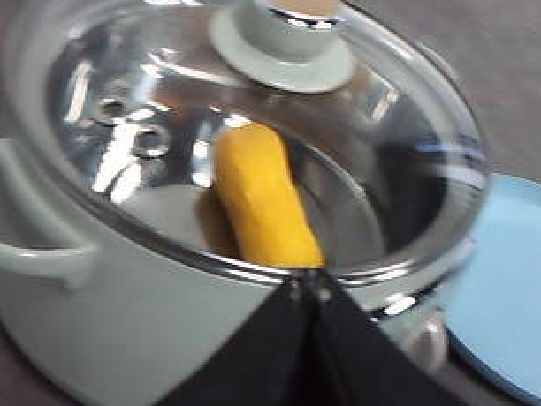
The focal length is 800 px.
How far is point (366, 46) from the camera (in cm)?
47.6
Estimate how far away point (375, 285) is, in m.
0.323
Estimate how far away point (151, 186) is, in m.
0.483
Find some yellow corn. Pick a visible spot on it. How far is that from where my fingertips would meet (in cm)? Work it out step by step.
Where the fingertips would meet: pixel (307, 295), depth ~ 13.3 cm
Yellow corn: pixel (266, 200), depth ~ 42.0 cm
Ahead = object depth - fingertip depth = 42.0 - 13.3 = 28.7 cm
Right of the fingertips ~ -2.2 cm
Down from the fingertips ~ 0.8 cm
Total distance = sqrt(ahead**2 + right**2 + down**2) = sqrt(28.7**2 + (-2.2)**2 + 0.8**2) = 28.8 cm
